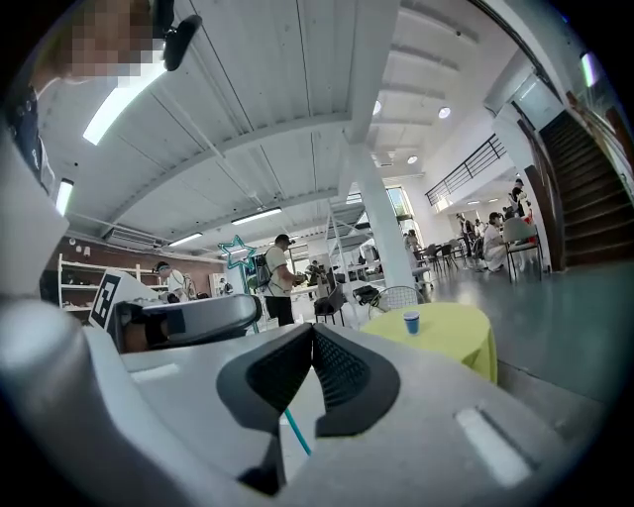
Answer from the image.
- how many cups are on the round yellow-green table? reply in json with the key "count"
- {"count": 1}
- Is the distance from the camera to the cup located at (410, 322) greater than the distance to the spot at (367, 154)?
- no
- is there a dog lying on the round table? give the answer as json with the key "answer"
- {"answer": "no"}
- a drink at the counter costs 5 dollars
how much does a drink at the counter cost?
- 5 dollars
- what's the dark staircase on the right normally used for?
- going between floors
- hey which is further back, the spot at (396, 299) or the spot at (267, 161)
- the spot at (267, 161)
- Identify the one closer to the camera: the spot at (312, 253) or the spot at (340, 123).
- the spot at (340, 123)
